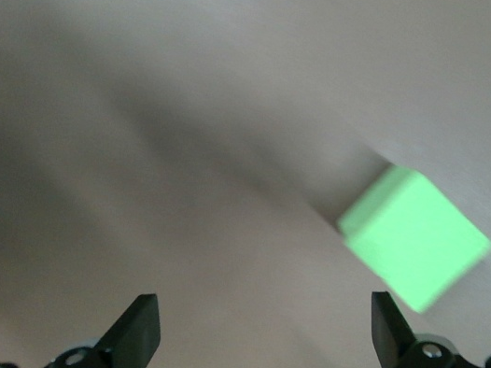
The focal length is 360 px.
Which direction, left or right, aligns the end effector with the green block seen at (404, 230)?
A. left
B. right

B

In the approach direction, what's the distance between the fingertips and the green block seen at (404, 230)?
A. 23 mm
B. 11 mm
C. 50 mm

C

